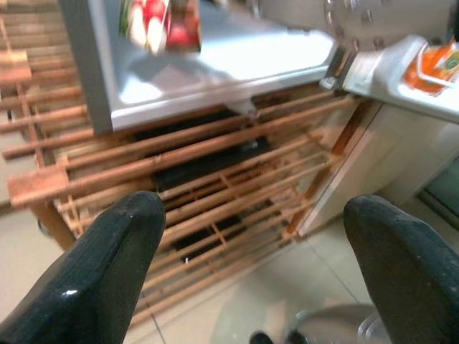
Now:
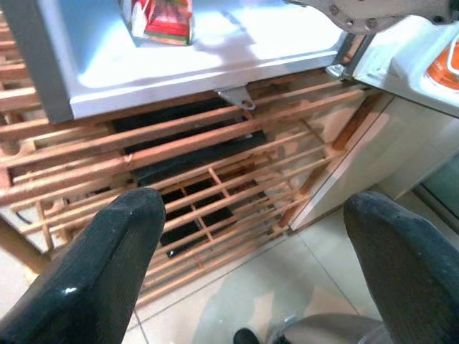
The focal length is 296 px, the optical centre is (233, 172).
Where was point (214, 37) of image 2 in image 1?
[223, 60]
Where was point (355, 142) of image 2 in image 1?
[353, 148]
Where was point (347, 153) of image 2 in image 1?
[346, 157]
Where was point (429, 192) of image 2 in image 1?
[434, 198]
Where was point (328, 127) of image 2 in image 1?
[326, 136]
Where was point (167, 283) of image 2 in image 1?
[184, 290]
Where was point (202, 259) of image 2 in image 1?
[216, 265]
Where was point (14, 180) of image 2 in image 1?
[70, 178]
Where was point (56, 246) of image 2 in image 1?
hidden
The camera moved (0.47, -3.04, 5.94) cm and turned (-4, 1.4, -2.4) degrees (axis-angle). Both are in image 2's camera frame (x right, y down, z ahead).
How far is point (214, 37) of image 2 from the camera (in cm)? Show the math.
Same point in image 1: (223, 60)
Lens distortion: small
With the camera's turn undone = (223, 60) rotated by (4, -1.4, 2.4) degrees = (221, 35)
Disparity in x = 221 - 214 = 7 px, too small to triangulate
Estimated depth ≈ 35.2 cm
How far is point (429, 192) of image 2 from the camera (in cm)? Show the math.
Same point in image 1: (434, 198)
Lens distortion: small
With the camera's turn undone = (434, 198) rotated by (4, -1.4, 2.4) degrees = (422, 185)
Disparity in x = 422 - 429 = -7 px, too small to triangulate
Estimated depth ≈ 113.7 cm
